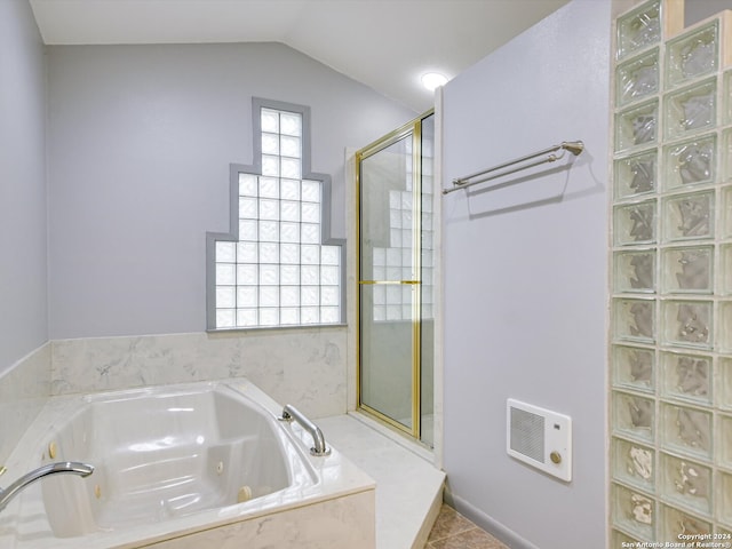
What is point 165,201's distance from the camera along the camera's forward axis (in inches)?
107

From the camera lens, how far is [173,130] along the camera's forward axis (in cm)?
275

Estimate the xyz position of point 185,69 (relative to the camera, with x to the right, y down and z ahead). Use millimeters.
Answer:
(-1101, -1254, 2791)

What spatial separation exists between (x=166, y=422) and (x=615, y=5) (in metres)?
2.70

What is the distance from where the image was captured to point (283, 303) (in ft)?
10.0

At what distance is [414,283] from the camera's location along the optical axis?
2.61 metres

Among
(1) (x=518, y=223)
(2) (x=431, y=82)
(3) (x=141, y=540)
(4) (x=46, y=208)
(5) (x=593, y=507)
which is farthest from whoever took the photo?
(2) (x=431, y=82)

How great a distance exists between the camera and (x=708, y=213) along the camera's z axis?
122 centimetres

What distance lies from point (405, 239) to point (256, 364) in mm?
1248

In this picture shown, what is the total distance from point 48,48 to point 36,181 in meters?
0.85

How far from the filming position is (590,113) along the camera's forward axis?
1.50m

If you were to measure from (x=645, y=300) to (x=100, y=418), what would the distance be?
2521 mm

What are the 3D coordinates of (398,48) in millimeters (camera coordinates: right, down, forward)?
(191, -1326, 2682)

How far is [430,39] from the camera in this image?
8.15 ft

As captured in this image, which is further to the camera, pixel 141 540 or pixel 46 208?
pixel 46 208

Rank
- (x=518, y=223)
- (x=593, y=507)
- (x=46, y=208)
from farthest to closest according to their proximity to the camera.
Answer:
(x=46, y=208), (x=518, y=223), (x=593, y=507)

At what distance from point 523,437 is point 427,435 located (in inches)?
32.9

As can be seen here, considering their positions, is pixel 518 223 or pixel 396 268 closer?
pixel 518 223

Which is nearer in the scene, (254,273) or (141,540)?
(141,540)

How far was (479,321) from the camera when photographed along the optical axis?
1.96 m

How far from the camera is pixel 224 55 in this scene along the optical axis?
2.90m

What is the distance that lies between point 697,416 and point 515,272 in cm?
74

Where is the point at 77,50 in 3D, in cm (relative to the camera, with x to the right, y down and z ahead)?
(-160, -124, 253)
